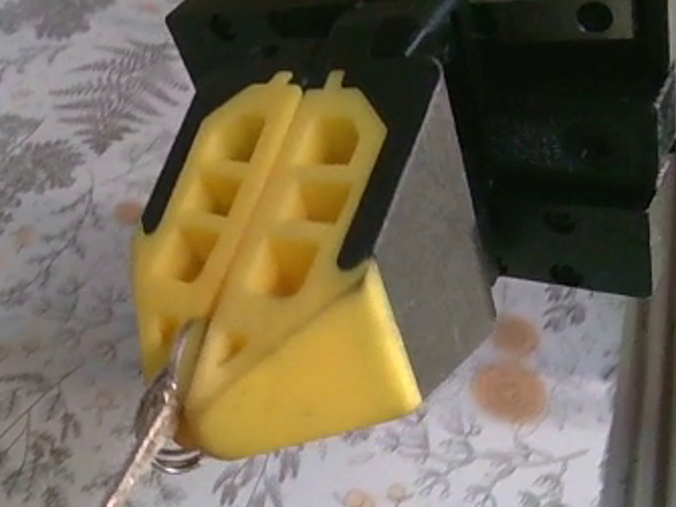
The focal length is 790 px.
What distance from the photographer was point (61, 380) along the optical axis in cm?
38.9

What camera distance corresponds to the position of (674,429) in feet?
1.388

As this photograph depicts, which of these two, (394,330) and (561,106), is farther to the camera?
(561,106)

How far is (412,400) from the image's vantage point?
13.5 cm

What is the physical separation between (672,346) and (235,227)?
39.2 cm

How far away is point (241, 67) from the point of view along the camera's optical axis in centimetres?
15.4

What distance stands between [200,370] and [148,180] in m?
0.408

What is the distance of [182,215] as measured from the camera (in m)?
0.141

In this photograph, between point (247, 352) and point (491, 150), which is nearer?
point (247, 352)

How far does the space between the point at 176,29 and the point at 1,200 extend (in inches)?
13.89

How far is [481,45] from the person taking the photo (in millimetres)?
154

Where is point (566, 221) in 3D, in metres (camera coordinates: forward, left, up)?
(0.166, -0.045, 0.006)

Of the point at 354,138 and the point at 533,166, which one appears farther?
the point at 533,166

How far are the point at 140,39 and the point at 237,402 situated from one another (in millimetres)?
575

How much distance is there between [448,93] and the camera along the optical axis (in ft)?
0.484

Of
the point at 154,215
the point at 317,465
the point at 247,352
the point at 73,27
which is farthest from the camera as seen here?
the point at 73,27

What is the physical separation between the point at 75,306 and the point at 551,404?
0.855 ft

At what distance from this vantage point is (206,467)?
36.6 centimetres

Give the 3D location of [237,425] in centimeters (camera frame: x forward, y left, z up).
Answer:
(12.5, 1.6, -2.8)

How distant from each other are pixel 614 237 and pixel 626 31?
40mm

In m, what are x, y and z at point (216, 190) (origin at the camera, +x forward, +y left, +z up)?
(0.144, 0.022, 0.011)

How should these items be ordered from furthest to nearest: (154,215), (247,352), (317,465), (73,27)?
(73,27)
(317,465)
(154,215)
(247,352)

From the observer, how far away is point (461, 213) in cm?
14.2
